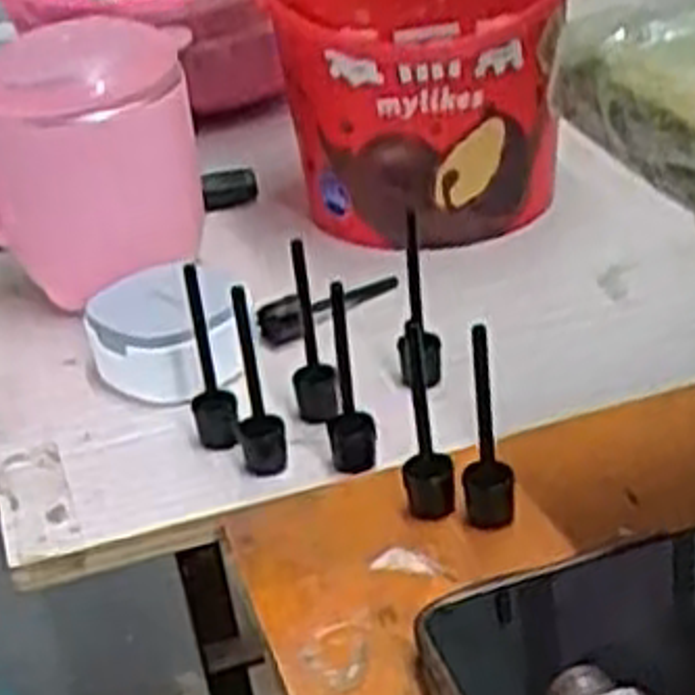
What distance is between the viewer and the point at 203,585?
1.117 m

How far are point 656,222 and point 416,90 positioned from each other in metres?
0.111

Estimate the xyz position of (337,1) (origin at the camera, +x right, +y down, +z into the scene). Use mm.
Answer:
(-3, -123, 510)

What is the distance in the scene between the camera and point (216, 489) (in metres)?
0.436

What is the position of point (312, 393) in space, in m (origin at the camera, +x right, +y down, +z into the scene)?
(-0.012, 0.015, 0.457)

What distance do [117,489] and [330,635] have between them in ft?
0.384

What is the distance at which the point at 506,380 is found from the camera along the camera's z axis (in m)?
0.470

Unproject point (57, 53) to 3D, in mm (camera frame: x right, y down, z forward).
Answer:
(-102, -102, 503)

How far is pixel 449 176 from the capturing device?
544mm

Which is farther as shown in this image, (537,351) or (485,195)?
(485,195)

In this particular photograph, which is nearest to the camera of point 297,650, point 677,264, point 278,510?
point 297,650

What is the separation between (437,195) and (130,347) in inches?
5.60

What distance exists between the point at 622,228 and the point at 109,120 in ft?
0.667

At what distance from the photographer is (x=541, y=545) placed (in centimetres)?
37.9

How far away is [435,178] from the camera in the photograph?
0.545m

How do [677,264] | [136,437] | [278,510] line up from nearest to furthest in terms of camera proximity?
[278,510] → [136,437] → [677,264]

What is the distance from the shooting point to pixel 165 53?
53.2cm

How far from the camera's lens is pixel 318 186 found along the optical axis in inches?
22.48

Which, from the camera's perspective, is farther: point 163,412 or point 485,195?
point 485,195

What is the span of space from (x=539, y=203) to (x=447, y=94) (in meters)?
0.073

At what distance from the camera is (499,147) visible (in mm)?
545

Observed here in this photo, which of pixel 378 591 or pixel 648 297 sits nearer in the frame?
pixel 378 591

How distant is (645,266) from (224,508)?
20.2 centimetres
